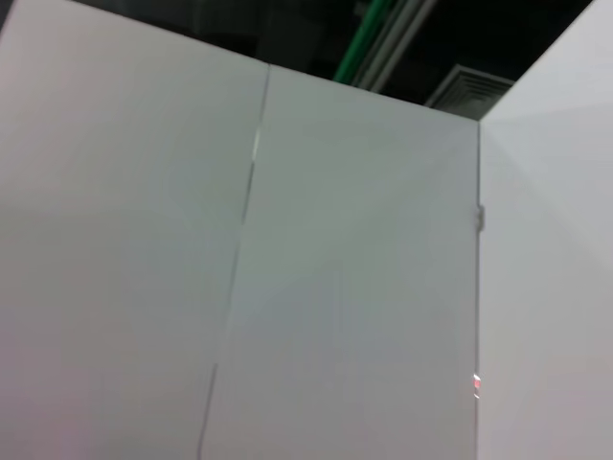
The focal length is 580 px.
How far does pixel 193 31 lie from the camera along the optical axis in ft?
9.62

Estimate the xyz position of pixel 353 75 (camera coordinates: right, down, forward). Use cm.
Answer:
(21.0, -79.9, 296.8)

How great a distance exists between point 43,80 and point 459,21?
2.26 meters

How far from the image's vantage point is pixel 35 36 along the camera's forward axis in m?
0.85

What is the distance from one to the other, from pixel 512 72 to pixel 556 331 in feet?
8.25

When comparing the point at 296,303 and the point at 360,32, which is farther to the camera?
the point at 360,32

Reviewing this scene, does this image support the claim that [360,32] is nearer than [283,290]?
No

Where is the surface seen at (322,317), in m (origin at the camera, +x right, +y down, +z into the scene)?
(0.014, 0.127, 0.854)

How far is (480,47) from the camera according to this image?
9.294 ft

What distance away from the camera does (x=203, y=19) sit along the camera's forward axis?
2850 millimetres

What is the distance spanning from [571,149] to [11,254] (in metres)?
0.75

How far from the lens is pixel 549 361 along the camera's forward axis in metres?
0.75

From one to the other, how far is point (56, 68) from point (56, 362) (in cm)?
42.0

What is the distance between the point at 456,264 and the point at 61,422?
616mm

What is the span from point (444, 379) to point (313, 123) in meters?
0.45

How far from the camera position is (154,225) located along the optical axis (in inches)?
32.36

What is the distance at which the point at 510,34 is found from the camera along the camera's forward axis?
8.986 feet

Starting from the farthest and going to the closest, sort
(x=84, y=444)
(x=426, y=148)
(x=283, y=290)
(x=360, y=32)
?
(x=360, y=32) > (x=426, y=148) > (x=283, y=290) > (x=84, y=444)

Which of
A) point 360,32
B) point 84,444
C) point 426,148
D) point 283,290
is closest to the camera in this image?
point 84,444

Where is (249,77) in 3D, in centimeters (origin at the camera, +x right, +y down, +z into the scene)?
(-10.2, -25.1, 94.3)

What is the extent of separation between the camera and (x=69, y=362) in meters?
0.74

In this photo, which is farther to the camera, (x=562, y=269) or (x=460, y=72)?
(x=460, y=72)

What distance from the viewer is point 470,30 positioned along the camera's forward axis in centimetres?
273.6
